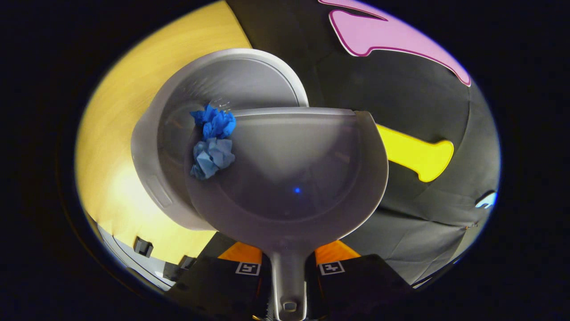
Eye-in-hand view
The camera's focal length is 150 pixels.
### Depth to the grey dustpan at pixel column 303, row 178, please. (Unit: cm) Round it.
Roughly 15 centimetres

### Give the depth of point column 334, row 131 relative to the camera. (Unit: cm) Round it.
Roughly 15 centimetres

### Estimate the distance from the camera to point column 262, row 183. (Unit: cm) Round it.
Roughly 14 centimetres

### I'm wondering how far point column 291, row 124 is from the grey dustpan at pixel column 303, row 178. (Unit: cm) Round it.
Roughly 7 centimetres

### how far apart point column 348, row 196 and point column 334, row 131
(Unit: cm) Round it.
Roughly 8 centimetres

### How far is point column 256, row 129 from point column 234, row 174? (Unit: cm) Round it.
Roughly 6 centimetres

